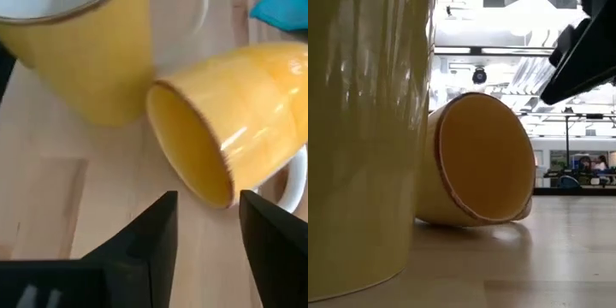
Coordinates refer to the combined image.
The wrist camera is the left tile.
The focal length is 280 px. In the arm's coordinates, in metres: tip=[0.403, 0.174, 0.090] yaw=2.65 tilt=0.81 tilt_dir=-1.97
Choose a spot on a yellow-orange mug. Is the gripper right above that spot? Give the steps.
Yellow-orange mug: at (250, 102)
Where the gripper would land: (213, 238)
Offset right in the image ~ 0.020 m
Offset up in the image ~ 0.053 m
Image right, in the arm's axes = (cos(yaw), sin(yaw)) = (cos(2.65), sin(2.65)) = (-0.882, 0.472)
Image up, in the arm's axes = (-sin(yaw), cos(yaw)) = (-0.472, -0.882)
Move = offset right * image right + offset up * image up = 0.020 * (-0.882, 0.472) + 0.053 * (-0.472, -0.882) = (-0.043, -0.037) m
Goal = tip + move = (0.403, 0.174) + (-0.043, -0.037) = (0.360, 0.137) m
Length of the move = sqrt((-0.043)**2 + (-0.037)**2) = 0.057 m
Lined up (within 0.02 m)? 0.057 >= 0.02, so no
